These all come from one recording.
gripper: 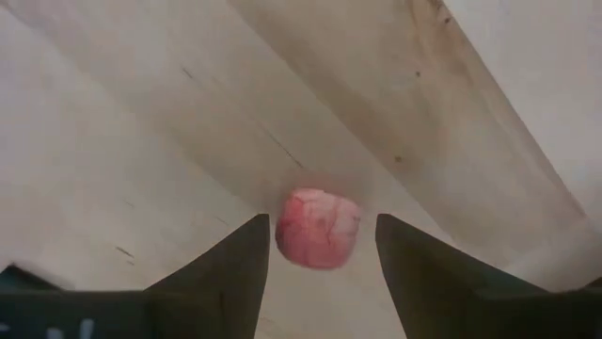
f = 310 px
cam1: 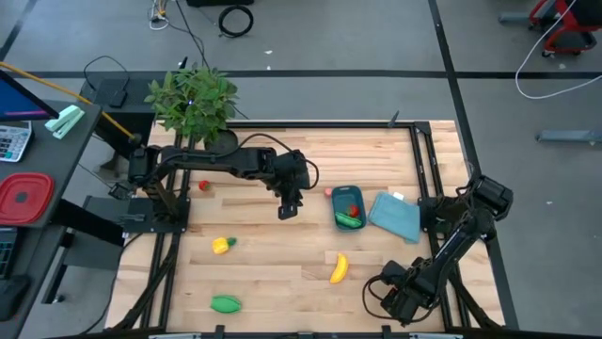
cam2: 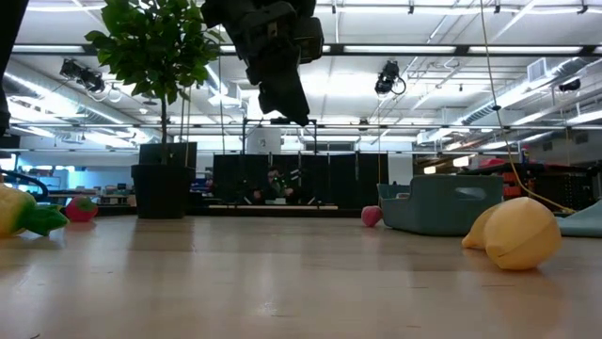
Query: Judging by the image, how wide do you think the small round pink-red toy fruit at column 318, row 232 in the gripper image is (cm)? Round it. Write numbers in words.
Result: three centimetres
